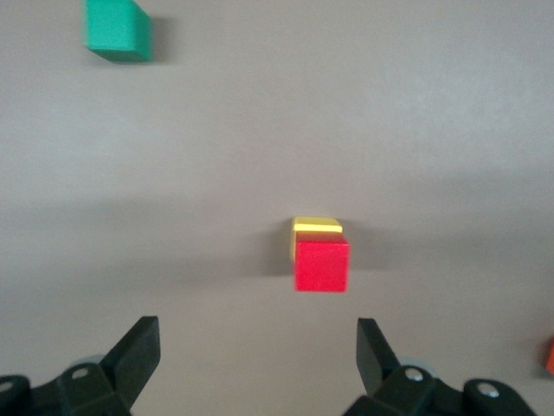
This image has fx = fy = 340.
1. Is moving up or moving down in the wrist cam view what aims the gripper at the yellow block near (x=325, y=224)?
up
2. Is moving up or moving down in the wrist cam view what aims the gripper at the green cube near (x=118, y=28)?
up
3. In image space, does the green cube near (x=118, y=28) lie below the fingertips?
no
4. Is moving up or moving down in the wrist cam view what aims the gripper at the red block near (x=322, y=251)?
up
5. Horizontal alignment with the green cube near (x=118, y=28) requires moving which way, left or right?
left
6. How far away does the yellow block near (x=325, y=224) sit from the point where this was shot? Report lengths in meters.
0.367 meters
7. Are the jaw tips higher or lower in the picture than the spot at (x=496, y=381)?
higher
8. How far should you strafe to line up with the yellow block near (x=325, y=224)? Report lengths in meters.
0.061 meters right
